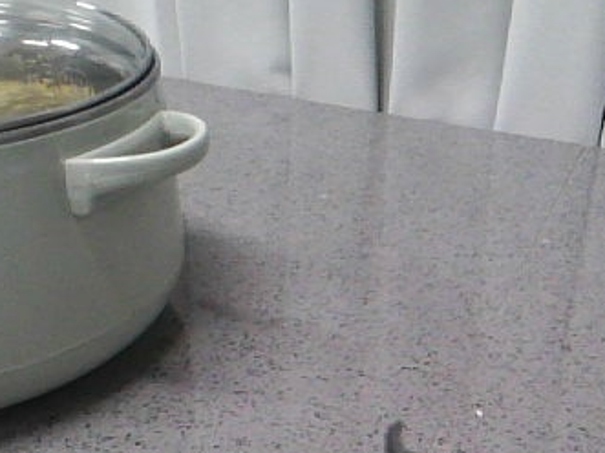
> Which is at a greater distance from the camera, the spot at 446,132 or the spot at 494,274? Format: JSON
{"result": "spot at 446,132"}
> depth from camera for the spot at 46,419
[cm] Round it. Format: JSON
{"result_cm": 41}
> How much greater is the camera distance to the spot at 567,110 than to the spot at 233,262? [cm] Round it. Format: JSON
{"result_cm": 20}
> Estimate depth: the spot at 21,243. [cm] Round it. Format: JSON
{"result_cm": 37}
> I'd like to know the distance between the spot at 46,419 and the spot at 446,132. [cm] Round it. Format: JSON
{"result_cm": 47}
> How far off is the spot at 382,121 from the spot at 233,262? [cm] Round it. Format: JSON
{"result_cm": 30}
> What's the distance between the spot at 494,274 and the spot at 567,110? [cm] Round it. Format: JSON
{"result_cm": 27}
